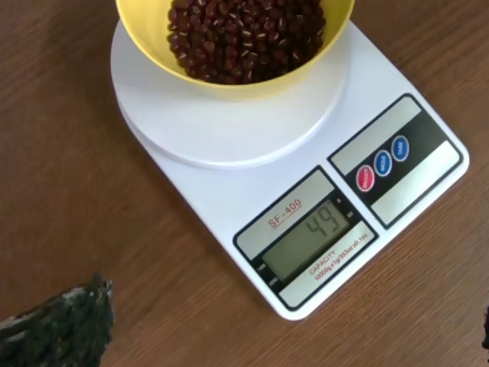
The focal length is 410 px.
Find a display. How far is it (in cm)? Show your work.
Location: (298, 247)
Edges: (273, 270), (339, 211)
Span in pixels = √((339 - 273)² + (270 - 211)²) = 89 px
Actual span ≈ 5.1 cm
Depth = focal length × actual span / span in pixels = 410 × 5.1 / 89 = 23.5 cm
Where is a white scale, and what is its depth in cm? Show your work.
Location: (309, 169)
Edges: (183, 195), (367, 39)
Span in pixels = √((367 - 183)² + (195 - 39)²) = 241 px
Actual span ≈ 15.1 cm
Depth = focal length × actual span / span in pixels = 410 × 15.1 / 241 = 25.7 cm
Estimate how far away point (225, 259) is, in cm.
25.2
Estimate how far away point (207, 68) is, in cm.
23.0
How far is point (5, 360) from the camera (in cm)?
6.2
